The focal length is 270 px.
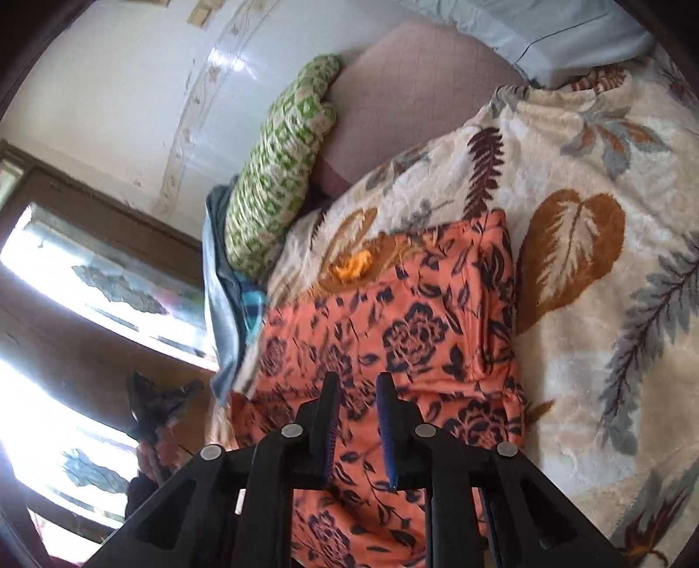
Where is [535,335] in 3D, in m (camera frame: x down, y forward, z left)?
(0.023, 0.189, -0.153)

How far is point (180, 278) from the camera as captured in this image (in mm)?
1110

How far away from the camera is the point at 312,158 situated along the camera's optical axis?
496mm

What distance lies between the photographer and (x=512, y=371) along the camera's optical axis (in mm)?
182

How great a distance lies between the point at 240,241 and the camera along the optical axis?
63.7 centimetres

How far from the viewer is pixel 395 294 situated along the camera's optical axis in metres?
0.314

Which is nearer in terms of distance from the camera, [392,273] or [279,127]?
[392,273]

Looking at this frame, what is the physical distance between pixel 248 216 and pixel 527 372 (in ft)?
2.096

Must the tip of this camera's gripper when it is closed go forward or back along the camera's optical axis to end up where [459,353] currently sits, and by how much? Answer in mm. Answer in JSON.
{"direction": "forward", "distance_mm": 96}

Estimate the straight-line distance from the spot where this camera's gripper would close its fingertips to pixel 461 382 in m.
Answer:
0.125

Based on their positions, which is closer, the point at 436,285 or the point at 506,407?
the point at 506,407

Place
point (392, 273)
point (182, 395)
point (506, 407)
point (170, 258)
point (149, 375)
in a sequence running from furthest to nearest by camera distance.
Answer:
1. point (170, 258)
2. point (149, 375)
3. point (182, 395)
4. point (392, 273)
5. point (506, 407)

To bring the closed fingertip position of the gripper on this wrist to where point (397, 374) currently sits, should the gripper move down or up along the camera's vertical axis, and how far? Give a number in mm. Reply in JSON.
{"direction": "down", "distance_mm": 31}

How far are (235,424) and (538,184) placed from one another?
1.869 ft

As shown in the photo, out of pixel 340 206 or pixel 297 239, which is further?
pixel 297 239

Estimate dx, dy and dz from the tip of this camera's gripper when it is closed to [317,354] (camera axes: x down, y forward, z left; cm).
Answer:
(3.1, 25.6, 5.5)

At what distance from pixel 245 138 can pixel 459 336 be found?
966 mm

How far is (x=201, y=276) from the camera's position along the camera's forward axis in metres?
1.191

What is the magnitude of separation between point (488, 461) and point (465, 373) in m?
0.161

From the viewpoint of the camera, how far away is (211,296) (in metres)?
0.712

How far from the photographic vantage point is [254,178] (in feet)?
1.818

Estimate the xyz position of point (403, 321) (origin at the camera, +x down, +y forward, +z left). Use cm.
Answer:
(1.5, 29.0, -5.3)

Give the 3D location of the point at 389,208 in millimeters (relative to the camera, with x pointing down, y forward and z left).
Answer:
(-168, 428, -58)

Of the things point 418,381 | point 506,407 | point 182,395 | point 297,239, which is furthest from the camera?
point 297,239

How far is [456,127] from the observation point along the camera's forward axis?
0.386 meters

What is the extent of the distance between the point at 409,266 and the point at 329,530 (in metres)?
0.303
